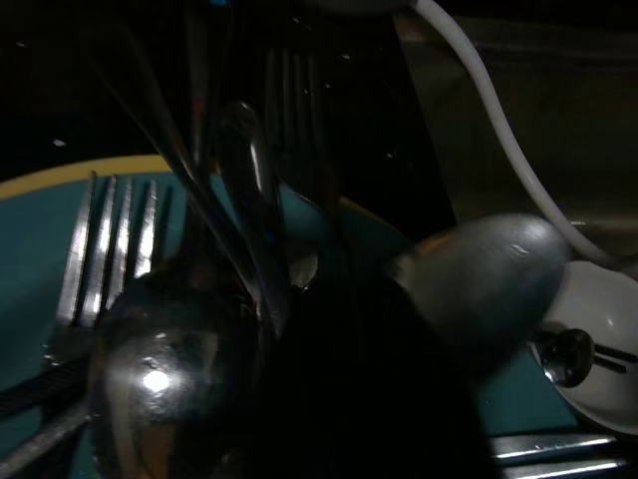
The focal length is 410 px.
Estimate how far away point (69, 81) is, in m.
0.176
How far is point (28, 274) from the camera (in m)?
0.118
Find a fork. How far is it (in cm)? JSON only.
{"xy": [81, 308], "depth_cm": 11.6}
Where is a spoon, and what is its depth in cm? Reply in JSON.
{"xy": [481, 281], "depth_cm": 10.3}
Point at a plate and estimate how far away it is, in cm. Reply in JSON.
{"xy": [41, 202], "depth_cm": 12.5}
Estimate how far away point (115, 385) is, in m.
0.089
